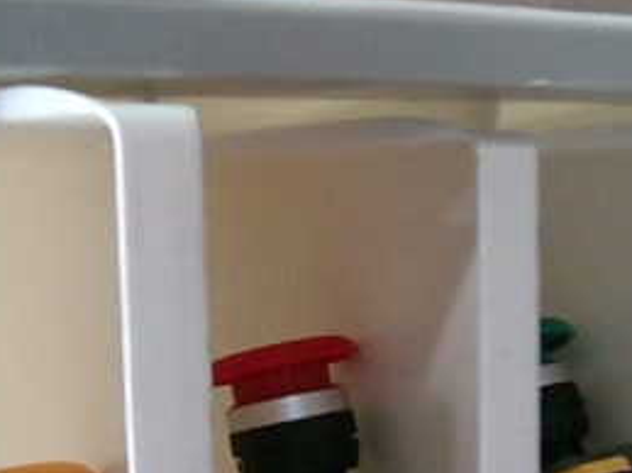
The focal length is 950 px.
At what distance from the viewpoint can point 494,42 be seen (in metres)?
0.158

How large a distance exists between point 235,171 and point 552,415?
10.2 centimetres

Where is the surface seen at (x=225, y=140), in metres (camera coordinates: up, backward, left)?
(0.018, -0.178, 0.017)

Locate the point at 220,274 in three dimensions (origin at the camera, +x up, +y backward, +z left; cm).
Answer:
(-1.1, -26.9, 2.7)

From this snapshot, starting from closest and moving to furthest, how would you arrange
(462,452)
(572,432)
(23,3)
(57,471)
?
(23,3) < (462,452) < (57,471) < (572,432)

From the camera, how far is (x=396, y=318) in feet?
0.654

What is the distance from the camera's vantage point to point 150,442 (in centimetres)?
12.7

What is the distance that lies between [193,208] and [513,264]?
0.215 ft

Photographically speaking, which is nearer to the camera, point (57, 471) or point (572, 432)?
point (57, 471)

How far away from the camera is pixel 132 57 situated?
131 millimetres

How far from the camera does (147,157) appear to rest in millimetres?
126

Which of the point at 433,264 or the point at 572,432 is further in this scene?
the point at 572,432

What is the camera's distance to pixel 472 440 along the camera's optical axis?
6.75 inches

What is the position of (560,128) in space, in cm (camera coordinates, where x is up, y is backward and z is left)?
(2.2, -20.8, -5.1)

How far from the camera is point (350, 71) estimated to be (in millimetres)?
147

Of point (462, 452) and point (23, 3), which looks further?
point (462, 452)

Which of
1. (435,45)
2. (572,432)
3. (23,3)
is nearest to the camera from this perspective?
(23,3)

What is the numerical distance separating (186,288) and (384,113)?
6.5cm

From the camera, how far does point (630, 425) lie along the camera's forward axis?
0.765 ft

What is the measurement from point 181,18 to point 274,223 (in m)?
0.113

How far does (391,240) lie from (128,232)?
82mm

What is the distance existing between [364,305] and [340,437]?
1.17 inches

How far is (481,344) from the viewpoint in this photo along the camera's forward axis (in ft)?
0.552
